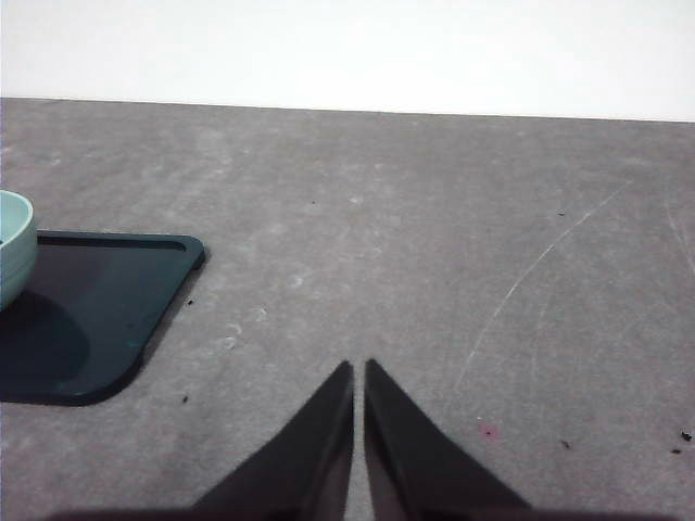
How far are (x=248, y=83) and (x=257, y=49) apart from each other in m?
0.047

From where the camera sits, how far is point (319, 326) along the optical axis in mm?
308

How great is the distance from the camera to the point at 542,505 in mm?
213

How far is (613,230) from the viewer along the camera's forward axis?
1.343 feet

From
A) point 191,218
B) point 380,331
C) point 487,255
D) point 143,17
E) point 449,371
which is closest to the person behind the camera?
point 449,371

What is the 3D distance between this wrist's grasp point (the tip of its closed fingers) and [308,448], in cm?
4.4

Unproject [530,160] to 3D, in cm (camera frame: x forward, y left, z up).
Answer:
(53.7, -19.0, 10.8)

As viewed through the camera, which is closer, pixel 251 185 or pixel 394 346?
pixel 394 346

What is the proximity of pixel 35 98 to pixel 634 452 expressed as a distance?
83.1cm

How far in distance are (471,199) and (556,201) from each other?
3.03 inches

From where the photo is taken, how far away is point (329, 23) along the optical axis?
2.023 ft

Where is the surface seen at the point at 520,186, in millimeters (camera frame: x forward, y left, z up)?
(480, -161, 72)

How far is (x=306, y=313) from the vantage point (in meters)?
0.320

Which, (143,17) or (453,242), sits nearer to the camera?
(453,242)

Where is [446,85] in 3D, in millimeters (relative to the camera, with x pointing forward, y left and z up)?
(644, -119, 228)

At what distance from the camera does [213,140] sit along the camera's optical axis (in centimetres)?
57.9

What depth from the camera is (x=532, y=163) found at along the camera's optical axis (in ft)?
1.731

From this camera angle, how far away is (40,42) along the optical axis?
0.661m

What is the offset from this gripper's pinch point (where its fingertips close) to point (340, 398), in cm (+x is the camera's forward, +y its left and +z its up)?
(-2.5, 0.4, 0.1)

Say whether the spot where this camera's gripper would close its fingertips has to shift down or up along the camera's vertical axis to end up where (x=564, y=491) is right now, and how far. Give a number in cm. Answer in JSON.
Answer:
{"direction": "down", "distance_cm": 7.3}

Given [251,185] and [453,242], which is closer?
[453,242]

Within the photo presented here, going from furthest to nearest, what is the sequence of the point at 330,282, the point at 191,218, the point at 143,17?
1. the point at 143,17
2. the point at 191,218
3. the point at 330,282

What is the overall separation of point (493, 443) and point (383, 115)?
0.512m

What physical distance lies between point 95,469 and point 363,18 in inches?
22.31

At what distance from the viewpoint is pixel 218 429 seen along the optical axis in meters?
0.244

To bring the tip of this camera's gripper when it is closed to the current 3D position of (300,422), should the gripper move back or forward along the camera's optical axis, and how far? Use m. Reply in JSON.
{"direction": "back", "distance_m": 0.034}
